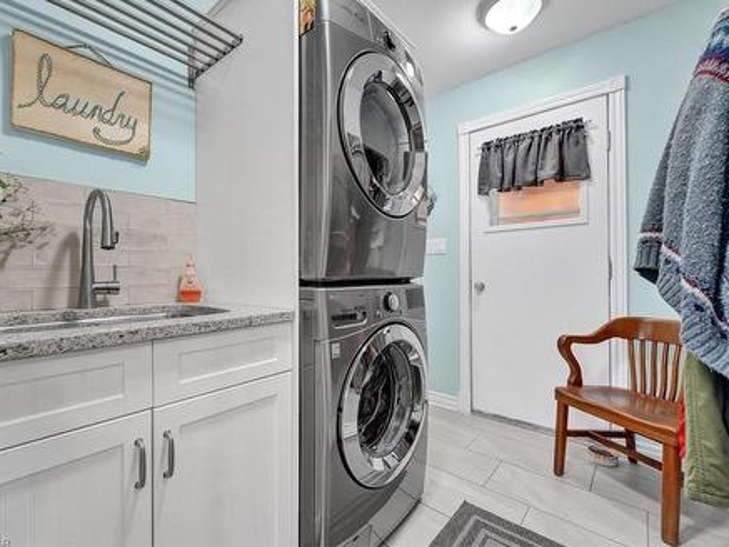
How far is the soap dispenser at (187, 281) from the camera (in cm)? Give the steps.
Endpoints: (189, 259), (189, 303)
Real span ≈ 17.5 cm
Span in the image = 303 − 259 = 44 px
Focal length ≈ 330 px
Depth = focal length × real span / span in the image = 330 × 17.5 / 44 = 131.2 cm
